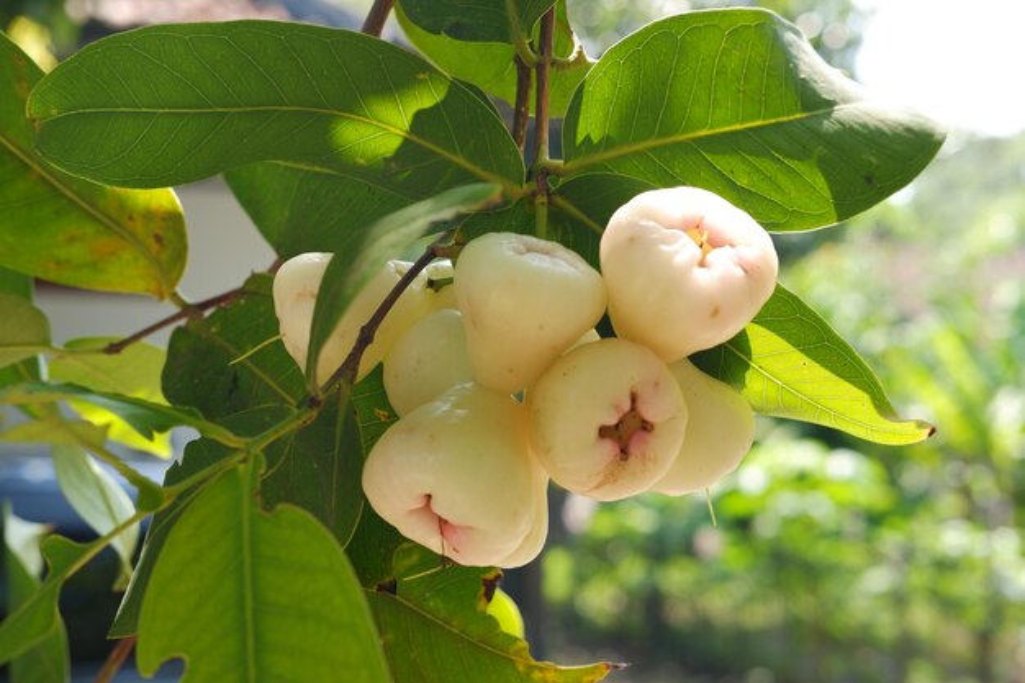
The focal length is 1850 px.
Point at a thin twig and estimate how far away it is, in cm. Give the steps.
Location: (379, 318)
Edges: (315, 402), (446, 231)
Apparent size = √((446 - 315)² + (402 - 231)²) = 215 px
Real size ≈ 5.8 cm
Depth = focal length · real size / apparent size = 1850 · 5.8 / 215 = 49.9 cm
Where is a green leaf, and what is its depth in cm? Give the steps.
Location: (264, 110)
Edges: (33, 95), (505, 130)
Apparent size = √((505 - 33)² + (130 - 95)²) = 473 px
Real size ≈ 13.9 cm
Depth = focal length · real size / apparent size = 1850 · 13.9 / 473 = 54.4 cm
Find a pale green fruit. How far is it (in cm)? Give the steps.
Location: (457, 475)
Edges: (411, 411), (511, 552)
Apparent size = √((511 - 411)² + (552 - 411)²) = 173 px
Real size ≈ 4.5 cm
Depth = focal length · real size / apparent size = 1850 · 4.5 / 173 = 48.1 cm
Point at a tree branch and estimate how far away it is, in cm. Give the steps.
Location: (542, 123)
Edges: (541, 238), (549, 9)
Apparent size = √((549 - 541)² + (238 - 9)²) = 229 px
Real size ≈ 6.8 cm
Depth = focal length · real size / apparent size = 1850 · 6.8 / 229 = 54.9 cm
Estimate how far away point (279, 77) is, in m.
0.540
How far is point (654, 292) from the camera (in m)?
0.476
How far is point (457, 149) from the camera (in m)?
0.542
